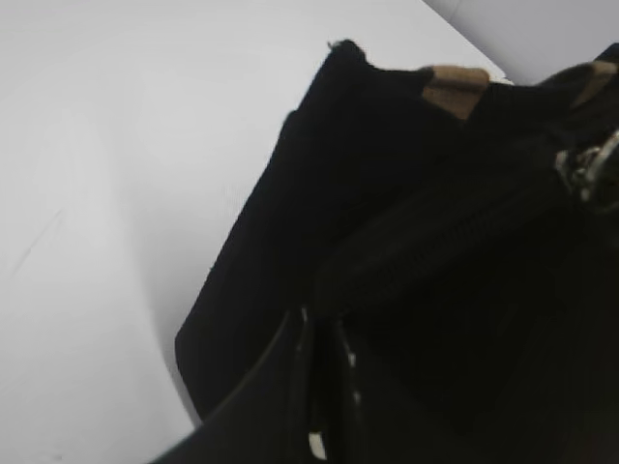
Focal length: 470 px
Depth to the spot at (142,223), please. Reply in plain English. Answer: Measured from the camera, the spot at (142,223) is 268 mm away.
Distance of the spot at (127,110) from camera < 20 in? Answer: yes
